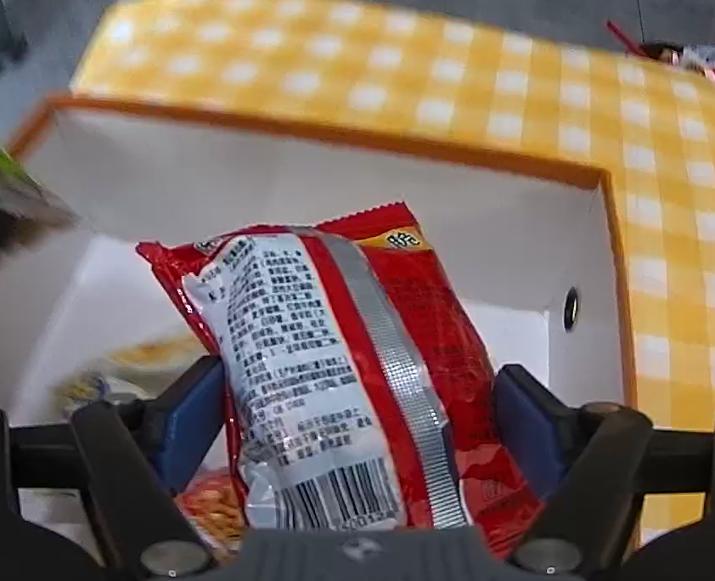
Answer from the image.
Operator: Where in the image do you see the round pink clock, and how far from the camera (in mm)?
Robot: The camera can't see the round pink clock from here.
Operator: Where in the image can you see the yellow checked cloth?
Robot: (x=458, y=59)
